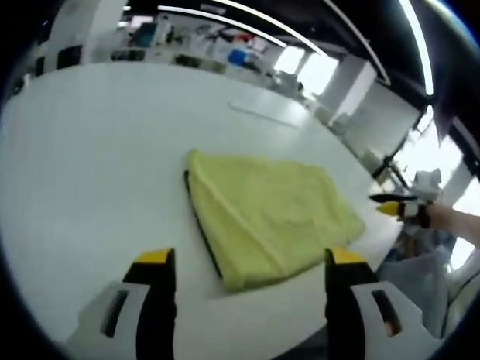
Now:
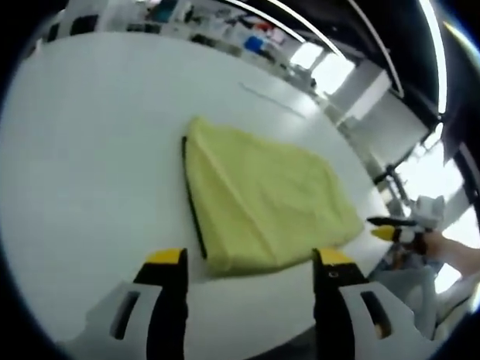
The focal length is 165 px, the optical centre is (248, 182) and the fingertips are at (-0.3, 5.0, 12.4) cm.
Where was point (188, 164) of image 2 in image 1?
[193, 198]
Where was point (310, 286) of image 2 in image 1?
[322, 286]
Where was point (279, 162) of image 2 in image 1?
[275, 180]
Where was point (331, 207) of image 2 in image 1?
[330, 213]
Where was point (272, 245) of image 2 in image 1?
[278, 259]
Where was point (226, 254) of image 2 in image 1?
[239, 273]
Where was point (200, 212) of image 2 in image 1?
[211, 240]
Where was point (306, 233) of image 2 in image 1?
[308, 242]
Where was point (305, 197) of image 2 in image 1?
[304, 208]
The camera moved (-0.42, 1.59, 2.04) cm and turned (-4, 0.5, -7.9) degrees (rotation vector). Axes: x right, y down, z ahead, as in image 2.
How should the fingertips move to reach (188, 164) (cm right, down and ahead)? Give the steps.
Same point in image 1: (193, 198)
Lens distortion: too large to triangulate
Depth ≈ 17.8 cm
Right of the camera ≈ -6.8 cm
Down from the camera ≈ -2.0 cm
Offset = (right, down, depth) − fingertips = (-6.8, -2.0, 17.8) − (-0.3, 5.0, 12.4) = (-6.5, -7.0, 5.4) cm
If I closed now, would that point be between the fingertips? no
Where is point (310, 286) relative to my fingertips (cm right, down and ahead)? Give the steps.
Same point in image 1: (322, 286)
Lens distortion: too large to triangulate
Depth ≈ 16.7 cm
Right of the camera ≈ 7.8 cm
Down from the camera ≈ 13.2 cm
Offset = (right, down, depth) − fingertips = (7.8, 13.2, 16.7) − (-0.3, 5.0, 12.4) = (8.1, 8.2, 4.3) cm
If I closed now, would that point be between the fingertips? no
